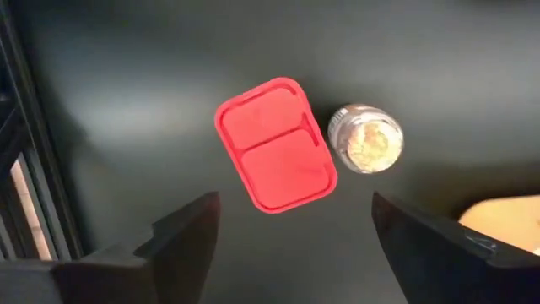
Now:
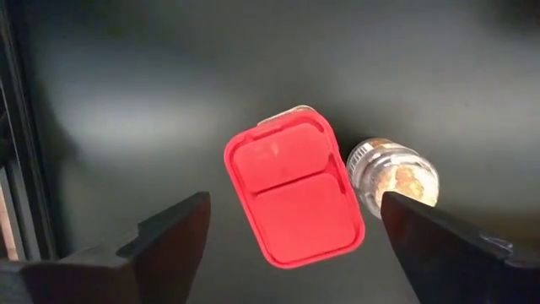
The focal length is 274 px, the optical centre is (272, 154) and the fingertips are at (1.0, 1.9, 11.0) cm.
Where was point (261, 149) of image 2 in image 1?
[245, 112]
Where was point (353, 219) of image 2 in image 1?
[326, 167]
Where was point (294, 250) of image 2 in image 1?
[279, 197]
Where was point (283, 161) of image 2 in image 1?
[264, 121]
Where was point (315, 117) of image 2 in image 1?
[289, 83]
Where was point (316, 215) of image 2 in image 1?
[296, 166]
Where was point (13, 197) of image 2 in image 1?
[36, 189]
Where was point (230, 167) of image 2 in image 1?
[221, 130]
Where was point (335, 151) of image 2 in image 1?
[307, 110]
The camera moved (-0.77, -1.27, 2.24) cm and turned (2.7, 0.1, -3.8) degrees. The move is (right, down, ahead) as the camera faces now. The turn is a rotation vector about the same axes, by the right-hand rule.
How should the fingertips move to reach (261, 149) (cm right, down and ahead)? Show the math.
Same point in image 1: (245, 112)
Lens distortion: small
Without the rotation = (245, 112) rotated by (-2.7, -0.1, 3.8) degrees = (247, 123)
Disparity in y = 123 − 149 = -26 px
Pixels from centre = 123 − 154 = -31 px
Depth = (focal length × move down − pixels from centre × move ahead) ÷ disparity = (274 × (-1.27) − (-31) × 2.24) ÷ (-26) = (-347.98 − (-69.44)) ÷ (-26) = -278.54 ÷ (-26) = 10.7 cm
Right of the camera = (x − centre x) × depth ÷ focal length = (261 − 272) × 10.7 ÷ 274 = -0.4 cm
Down from the camera = (y − centre y) × depth ÷ focal length = (149 − 154) × 10.7 ÷ 274 = -0.2 cm
Offset = (right, down, depth) − fingertips = (-0.4, -0.2, 10.7) − (1.0, 1.9, 11.0) = (-1.4, -2.1, -0.3) cm
Would the fingertips close on that exact spot? no
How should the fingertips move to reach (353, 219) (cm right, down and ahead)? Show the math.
Same point in image 1: (326, 167)
Lens distortion: small
Without the rotation = (326, 167) rotated by (-2.7, -0.1, 3.8) degrees = (324, 184)
Disparity in y = 184 − 219 = -35 px
Pixels from centre = 184 − 154 = 30 px
Depth = (focal length × move down − pixels from centre × move ahead) ÷ disparity = (274 × (-1.27) − 30 × 2.24) ÷ (-35) = (-347.98 − 67.2) ÷ (-35) = -415.18 ÷ (-35) = 11.9 cm
Right of the camera = (x − centre x) × depth ÷ focal length = (353 − 272) × 11.9 ÷ 274 = 3.5 cm
Down from the camera = (y − centre y) × depth ÷ focal length = (219 − 154) × 11.9 ÷ 274 = 2.8 cm
Offset = (right, down, depth) − fingertips = (3.5, 2.8, 11.9) − (1.0, 1.9, 11.0) = (2.5, 0.9, 0.9) cm
Would the fingertips close on that exact spot? maybe
